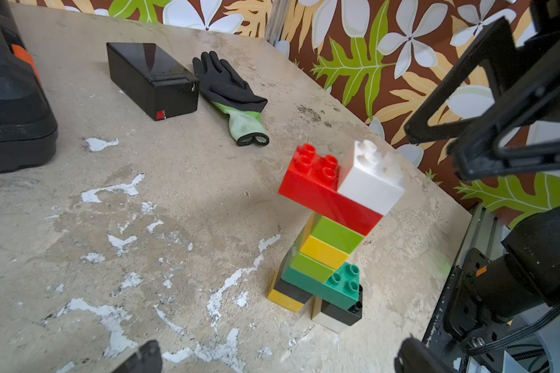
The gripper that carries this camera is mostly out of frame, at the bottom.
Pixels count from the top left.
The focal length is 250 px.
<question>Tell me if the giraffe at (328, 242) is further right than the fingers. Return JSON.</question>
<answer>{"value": true}</answer>
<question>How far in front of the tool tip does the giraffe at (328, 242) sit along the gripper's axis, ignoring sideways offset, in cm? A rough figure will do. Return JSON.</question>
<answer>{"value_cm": 8}</answer>
